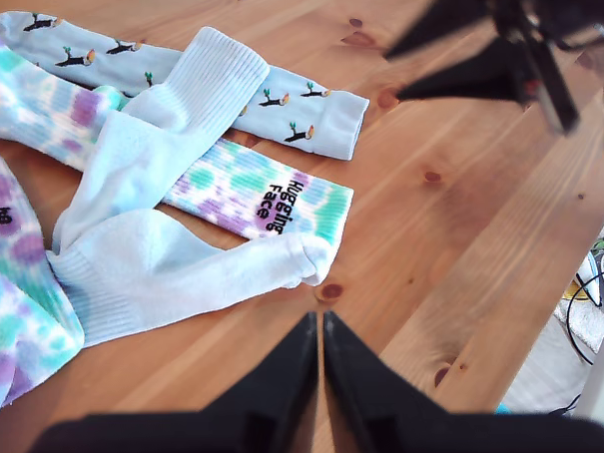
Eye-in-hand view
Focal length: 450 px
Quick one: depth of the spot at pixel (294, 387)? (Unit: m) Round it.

0.09 meters

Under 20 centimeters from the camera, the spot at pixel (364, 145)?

no

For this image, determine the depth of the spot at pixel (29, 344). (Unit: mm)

238 millimeters

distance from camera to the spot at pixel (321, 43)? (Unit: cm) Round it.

46 centimeters

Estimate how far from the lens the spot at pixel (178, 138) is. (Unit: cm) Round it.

33 centimeters

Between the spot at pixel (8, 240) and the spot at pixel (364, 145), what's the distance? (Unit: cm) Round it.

28 centimeters

